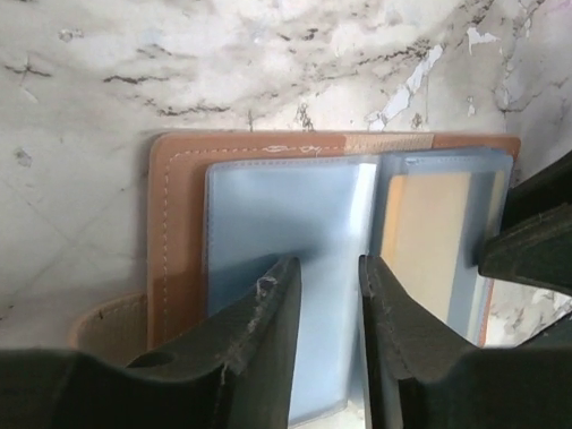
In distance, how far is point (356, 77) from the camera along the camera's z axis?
146 millimetres

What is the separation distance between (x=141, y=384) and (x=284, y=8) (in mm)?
107

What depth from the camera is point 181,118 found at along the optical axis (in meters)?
0.122

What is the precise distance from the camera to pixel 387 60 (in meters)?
0.151

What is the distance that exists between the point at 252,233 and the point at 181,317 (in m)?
0.029

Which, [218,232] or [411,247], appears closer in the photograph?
[218,232]

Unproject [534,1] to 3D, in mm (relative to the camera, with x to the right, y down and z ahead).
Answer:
(99, -85, 181)

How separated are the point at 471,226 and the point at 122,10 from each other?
138 mm

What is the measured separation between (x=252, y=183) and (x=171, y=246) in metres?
0.026

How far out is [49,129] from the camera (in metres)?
0.108

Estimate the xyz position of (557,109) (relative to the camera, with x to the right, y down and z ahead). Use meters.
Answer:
(0.130, -0.051, 0.218)

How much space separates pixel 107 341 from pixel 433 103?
12.6 cm

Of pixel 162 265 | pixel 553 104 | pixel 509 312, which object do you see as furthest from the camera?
pixel 509 312

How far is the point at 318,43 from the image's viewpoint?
5.33 inches

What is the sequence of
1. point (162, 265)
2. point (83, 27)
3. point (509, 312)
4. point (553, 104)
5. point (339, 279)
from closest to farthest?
point (83, 27) → point (162, 265) → point (339, 279) → point (553, 104) → point (509, 312)

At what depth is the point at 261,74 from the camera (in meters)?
0.129

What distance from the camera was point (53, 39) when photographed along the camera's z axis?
103 millimetres

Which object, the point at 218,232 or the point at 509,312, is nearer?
the point at 218,232

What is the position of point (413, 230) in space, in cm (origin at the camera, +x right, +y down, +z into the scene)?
(4.6, 0.6, 17.1)

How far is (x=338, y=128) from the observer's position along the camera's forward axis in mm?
150

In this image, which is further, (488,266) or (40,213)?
(488,266)

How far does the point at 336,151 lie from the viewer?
0.151 metres

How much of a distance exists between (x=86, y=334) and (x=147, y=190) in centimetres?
3.9
